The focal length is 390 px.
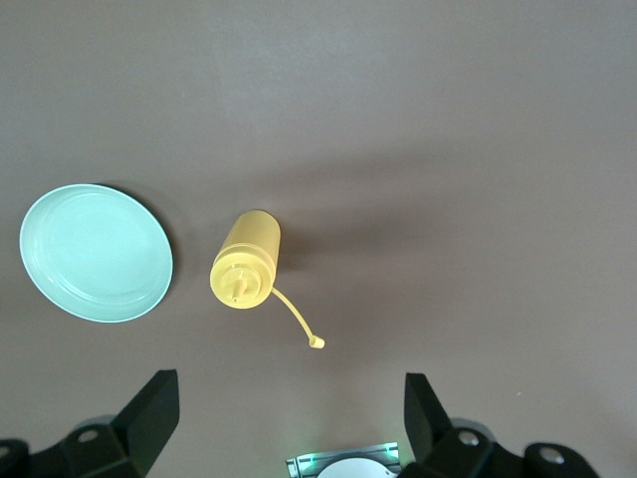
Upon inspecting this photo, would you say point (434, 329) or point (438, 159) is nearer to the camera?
point (438, 159)

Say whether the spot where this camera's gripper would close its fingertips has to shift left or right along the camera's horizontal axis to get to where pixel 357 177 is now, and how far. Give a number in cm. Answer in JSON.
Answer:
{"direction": "right", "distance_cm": 5.9}

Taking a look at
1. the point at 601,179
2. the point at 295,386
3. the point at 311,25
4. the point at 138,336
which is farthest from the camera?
the point at 295,386

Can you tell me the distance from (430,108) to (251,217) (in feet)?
0.868

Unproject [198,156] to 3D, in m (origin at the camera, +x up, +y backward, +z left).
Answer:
(0.108, -0.496, 0.158)

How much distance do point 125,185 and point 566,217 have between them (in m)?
0.605

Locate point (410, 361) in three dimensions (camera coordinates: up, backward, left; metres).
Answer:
(-0.193, -0.611, -0.142)

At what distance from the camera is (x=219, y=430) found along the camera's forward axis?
64.7cm

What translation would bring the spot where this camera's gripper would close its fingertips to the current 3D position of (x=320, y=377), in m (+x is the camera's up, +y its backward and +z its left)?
(-0.160, -0.452, -0.011)

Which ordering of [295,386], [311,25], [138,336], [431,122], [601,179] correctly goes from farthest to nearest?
1. [295,386]
2. [138,336]
3. [601,179]
4. [431,122]
5. [311,25]

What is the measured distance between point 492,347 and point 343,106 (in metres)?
0.433

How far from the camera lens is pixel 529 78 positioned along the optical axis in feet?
1.557

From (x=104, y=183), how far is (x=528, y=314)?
2.092 ft

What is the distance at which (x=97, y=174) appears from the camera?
0.500 metres

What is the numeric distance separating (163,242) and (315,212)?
0.208 meters

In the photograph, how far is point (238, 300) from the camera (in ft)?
1.217

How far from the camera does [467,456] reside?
0.097 metres

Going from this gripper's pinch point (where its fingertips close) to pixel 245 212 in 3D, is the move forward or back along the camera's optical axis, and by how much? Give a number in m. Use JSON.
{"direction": "forward", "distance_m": 0.358}

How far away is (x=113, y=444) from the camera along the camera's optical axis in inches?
4.13

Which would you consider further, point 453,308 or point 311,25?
point 453,308

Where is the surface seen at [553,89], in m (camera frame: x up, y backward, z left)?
(0.191, -0.479, -0.293)

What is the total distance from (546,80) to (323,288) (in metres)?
0.397

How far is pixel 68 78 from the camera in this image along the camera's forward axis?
18.15 inches

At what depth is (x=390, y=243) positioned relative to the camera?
1.779 ft

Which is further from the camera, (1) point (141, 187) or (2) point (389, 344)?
(2) point (389, 344)

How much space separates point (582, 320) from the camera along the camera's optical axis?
59.4cm

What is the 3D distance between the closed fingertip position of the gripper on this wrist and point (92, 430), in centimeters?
7.8
